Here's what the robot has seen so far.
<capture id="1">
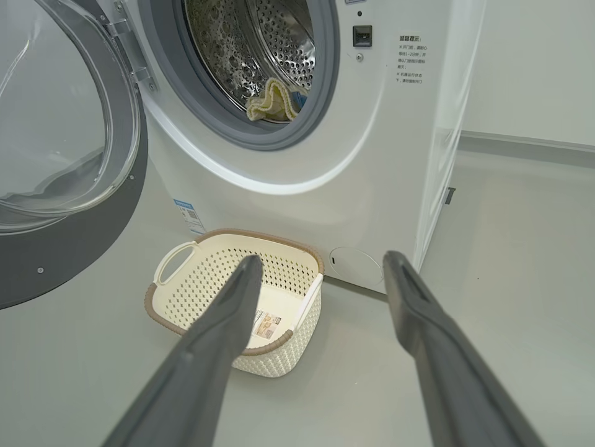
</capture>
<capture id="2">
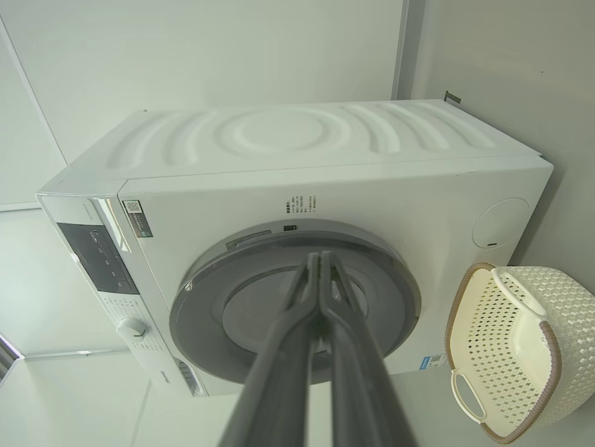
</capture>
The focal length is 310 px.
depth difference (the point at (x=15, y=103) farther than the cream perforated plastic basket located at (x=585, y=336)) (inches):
21.6
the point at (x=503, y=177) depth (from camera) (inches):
15.6
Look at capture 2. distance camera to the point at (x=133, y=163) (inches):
18.3
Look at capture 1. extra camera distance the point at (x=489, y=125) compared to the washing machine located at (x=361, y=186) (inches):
17.2
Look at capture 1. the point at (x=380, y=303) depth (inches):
24.2
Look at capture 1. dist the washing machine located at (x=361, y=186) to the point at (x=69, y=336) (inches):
27.6
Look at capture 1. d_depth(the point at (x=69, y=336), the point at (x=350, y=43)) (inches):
13.6
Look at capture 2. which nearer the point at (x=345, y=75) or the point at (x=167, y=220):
point at (x=167, y=220)
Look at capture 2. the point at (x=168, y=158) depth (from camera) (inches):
18.5
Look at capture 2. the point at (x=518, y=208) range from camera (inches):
16.9
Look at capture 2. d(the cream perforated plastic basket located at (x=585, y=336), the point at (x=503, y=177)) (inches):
8.4
